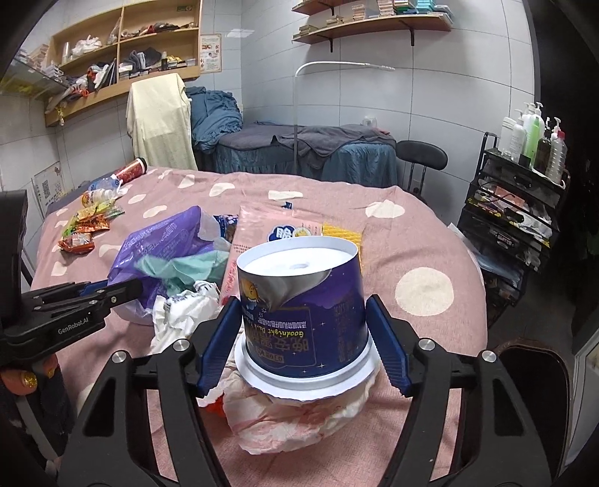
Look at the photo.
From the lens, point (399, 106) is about 1147mm away.
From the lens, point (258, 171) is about 1292mm away.
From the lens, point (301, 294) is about 92mm away.
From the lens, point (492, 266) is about 552mm away.
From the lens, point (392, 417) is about 115mm away.
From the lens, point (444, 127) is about 982mm away.
